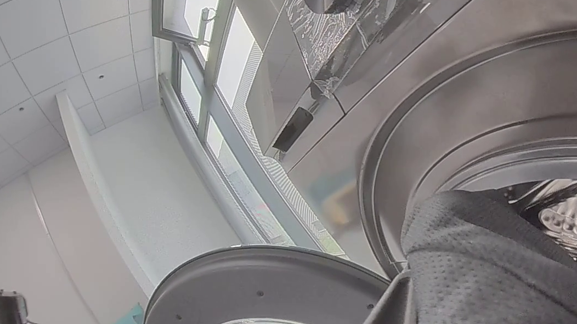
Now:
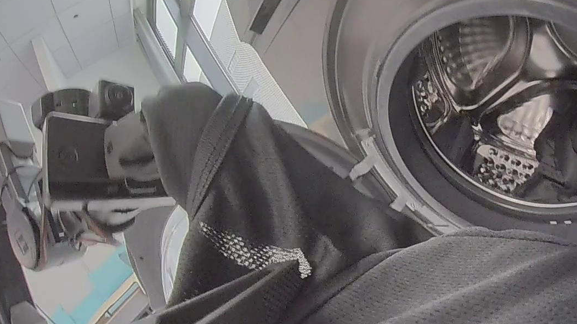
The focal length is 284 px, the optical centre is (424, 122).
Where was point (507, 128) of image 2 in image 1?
[549, 221]
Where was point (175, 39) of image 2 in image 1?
[198, 107]
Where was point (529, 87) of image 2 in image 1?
[572, 185]
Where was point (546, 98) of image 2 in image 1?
out of view
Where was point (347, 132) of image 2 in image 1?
[385, 259]
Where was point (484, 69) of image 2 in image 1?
hidden
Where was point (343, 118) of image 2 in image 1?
[381, 246]
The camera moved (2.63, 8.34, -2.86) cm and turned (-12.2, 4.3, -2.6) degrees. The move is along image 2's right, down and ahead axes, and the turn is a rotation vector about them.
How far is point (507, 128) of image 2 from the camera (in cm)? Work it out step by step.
Same point in image 1: (549, 221)
Lens distortion: too large to triangulate
Depth ≈ 61.3 cm
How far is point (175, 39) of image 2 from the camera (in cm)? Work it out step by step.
Same point in image 1: (198, 107)
Lens distortion: too large to triangulate
Depth ≈ 241.7 cm
